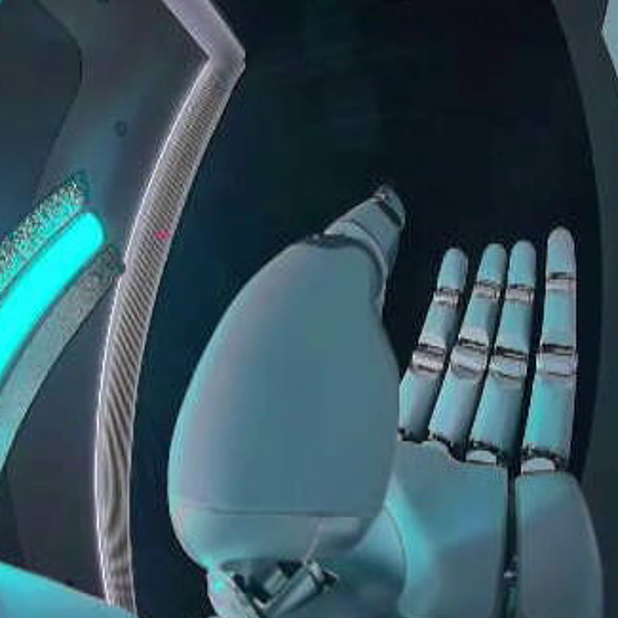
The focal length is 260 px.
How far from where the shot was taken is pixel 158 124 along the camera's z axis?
4.062ft

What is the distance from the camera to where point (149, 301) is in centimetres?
123.4

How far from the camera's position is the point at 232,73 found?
1414mm

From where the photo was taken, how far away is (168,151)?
1.27 m

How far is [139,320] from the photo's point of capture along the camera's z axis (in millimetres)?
1209

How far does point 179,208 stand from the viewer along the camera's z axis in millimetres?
1303

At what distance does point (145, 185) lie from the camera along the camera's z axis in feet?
4.00

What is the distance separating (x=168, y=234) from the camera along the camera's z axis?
127.7 centimetres

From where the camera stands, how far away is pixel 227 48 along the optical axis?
1368 millimetres
